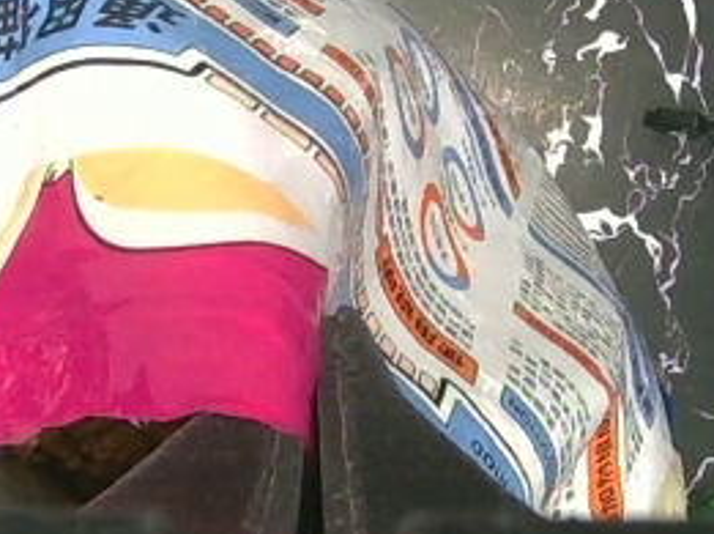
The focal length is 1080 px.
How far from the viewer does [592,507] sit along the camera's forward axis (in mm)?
219

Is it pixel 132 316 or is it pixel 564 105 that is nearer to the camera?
pixel 132 316

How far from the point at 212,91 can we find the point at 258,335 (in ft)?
0.14

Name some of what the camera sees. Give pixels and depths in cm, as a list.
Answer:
- bag [108, 127]: 14.7 cm

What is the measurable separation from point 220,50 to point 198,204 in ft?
0.09

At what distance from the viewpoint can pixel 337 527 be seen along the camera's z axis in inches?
3.06

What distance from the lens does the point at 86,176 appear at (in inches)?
5.69

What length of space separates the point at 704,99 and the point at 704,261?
7.0 centimetres

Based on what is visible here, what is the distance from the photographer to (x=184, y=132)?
144mm

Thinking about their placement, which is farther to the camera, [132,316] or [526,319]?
[526,319]

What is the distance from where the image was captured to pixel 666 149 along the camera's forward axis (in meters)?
0.47

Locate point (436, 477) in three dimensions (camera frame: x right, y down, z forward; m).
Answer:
(0.006, 0.017, 0.089)

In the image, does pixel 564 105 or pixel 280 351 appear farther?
pixel 564 105

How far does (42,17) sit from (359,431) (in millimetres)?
92

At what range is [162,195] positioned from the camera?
14.0 cm

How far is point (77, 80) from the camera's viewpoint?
151 millimetres

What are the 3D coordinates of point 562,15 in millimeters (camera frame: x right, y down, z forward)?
(88, -108, 457)

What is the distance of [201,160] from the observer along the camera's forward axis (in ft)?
0.47
